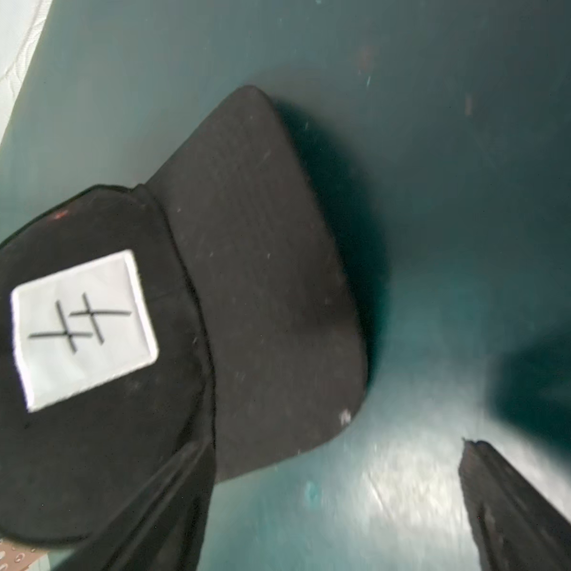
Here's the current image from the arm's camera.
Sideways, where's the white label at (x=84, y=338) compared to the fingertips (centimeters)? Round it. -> It comes to 11 cm to the left.
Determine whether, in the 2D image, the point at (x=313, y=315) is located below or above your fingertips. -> In the 2D image, the point at (x=313, y=315) is above the fingertips.
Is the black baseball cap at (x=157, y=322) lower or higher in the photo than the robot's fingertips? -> The black baseball cap at (x=157, y=322) is higher in the photo.
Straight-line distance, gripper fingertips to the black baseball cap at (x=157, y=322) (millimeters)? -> About 101 mm.
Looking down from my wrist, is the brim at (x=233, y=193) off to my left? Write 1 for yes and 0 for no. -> 1
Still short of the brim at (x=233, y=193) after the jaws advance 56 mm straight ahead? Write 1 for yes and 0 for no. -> 1
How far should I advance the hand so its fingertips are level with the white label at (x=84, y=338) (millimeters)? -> Something like 51 mm.
